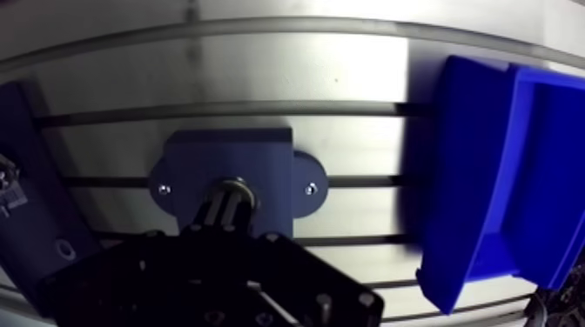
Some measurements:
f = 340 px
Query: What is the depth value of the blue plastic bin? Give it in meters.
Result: 0.221 metres
